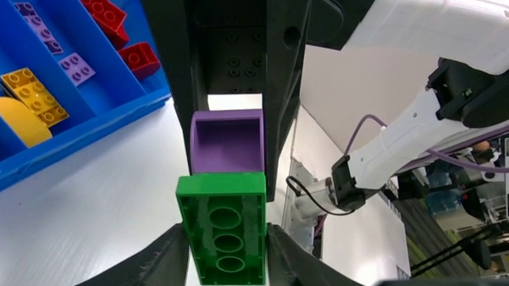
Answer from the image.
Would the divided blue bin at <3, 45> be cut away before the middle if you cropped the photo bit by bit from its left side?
Yes

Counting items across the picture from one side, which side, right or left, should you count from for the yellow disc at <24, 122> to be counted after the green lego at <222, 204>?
Right

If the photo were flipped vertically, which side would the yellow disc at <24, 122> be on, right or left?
Left

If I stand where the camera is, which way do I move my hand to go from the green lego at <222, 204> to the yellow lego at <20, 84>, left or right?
Left

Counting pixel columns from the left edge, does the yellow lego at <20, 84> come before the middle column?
Yes

